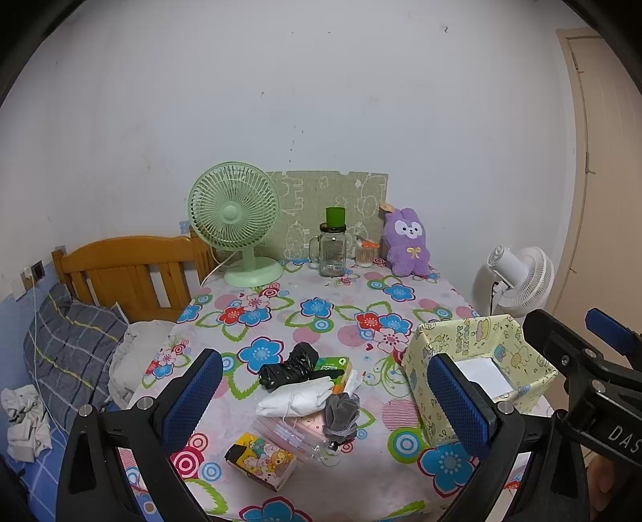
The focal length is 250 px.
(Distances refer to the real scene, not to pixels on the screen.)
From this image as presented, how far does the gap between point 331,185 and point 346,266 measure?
9.93 inches

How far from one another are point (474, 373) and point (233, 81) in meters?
0.94

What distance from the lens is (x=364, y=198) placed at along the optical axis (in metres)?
0.74

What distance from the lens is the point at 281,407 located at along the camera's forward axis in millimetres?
254

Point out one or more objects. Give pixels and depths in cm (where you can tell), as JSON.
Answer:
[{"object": "clear zip bag", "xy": [289, 432]}, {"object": "table", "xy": [321, 305], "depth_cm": 56.3}, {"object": "white cloth", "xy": [297, 398], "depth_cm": 25.5}, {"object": "cartoon-print pack", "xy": [261, 460], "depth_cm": 22.2}, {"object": "grey cloth", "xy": [341, 414], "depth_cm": 24.3}]

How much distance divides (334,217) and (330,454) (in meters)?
0.54

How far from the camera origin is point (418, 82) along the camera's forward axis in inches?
22.00

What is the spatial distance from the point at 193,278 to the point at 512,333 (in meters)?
0.92

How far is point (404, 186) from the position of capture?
28.56 inches

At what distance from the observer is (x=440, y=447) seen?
24.4 cm

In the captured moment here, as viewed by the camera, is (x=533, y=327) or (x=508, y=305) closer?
(x=533, y=327)

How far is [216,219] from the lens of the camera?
1.655ft

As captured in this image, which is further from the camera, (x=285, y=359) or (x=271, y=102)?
(x=271, y=102)

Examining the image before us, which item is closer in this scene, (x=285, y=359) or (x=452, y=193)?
(x=285, y=359)

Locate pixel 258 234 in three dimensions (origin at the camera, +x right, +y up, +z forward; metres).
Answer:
(-0.155, 0.108, 0.563)

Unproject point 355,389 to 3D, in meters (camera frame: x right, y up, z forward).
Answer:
(0.047, -0.160, 0.339)

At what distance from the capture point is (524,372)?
0.908ft

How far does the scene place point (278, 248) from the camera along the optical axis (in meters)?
0.79
